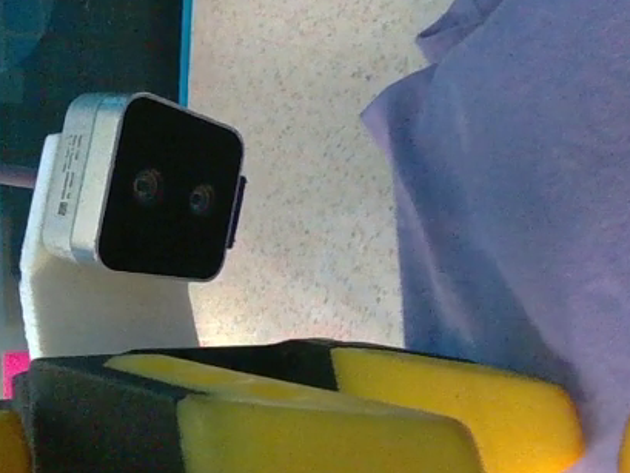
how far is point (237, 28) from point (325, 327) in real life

The straight-line distance between point (325, 327) and point (237, 28) is 24.5cm.

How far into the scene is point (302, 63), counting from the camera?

From the viewpoint of this photo, point (302, 63) is 35.8cm away.

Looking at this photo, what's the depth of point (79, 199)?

Looking through the camera, point (79, 199) is about 13.5cm away.

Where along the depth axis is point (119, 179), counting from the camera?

The camera sees point (119, 179) at a depth of 13.3cm.

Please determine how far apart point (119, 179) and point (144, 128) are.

Straight-line distance, point (119, 179) to point (144, 128): 1.3cm.

